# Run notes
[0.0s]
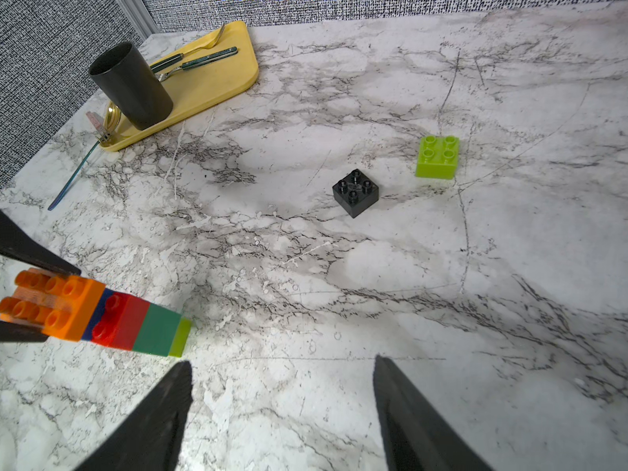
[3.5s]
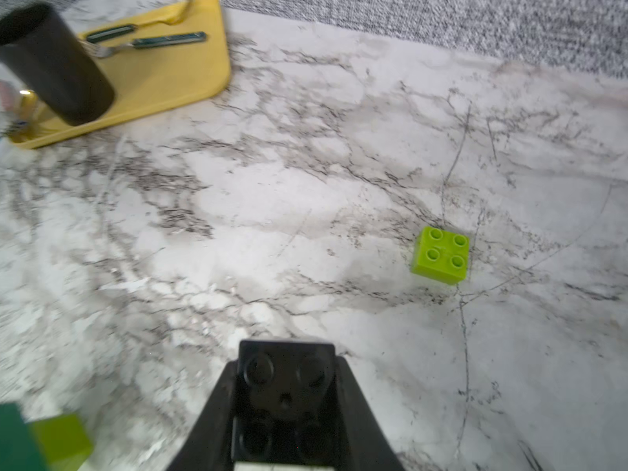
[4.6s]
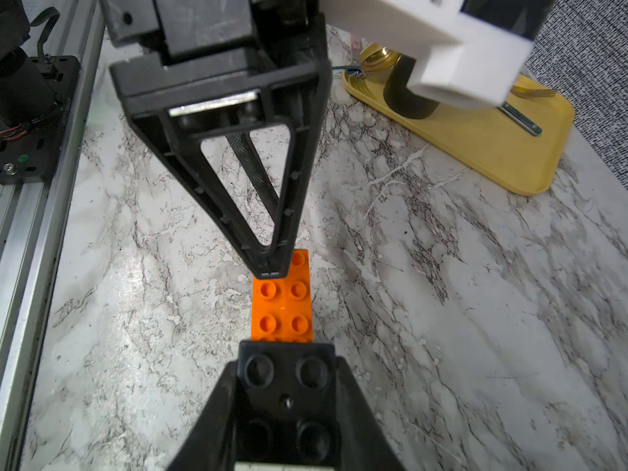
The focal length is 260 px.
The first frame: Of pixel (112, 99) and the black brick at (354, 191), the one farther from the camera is pixel (112, 99).
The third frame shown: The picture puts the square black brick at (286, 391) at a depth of 8.3 centimetres.
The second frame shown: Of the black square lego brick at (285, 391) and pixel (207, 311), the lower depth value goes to the black square lego brick at (285, 391).
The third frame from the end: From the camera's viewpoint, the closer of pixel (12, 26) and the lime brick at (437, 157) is the lime brick at (437, 157).
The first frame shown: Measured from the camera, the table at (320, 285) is 24.5 centimetres away.
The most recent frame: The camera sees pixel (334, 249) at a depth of 29.9 centimetres.
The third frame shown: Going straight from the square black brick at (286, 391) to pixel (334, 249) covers 22.0 centimetres.
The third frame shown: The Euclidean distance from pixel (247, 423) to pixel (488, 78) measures 12.6 centimetres.
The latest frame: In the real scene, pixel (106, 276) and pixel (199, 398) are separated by 14.3 centimetres, point to point.
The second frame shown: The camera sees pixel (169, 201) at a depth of 26.0 centimetres.
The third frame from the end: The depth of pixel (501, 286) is 21.9 centimetres.
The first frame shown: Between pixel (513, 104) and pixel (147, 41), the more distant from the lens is pixel (147, 41).
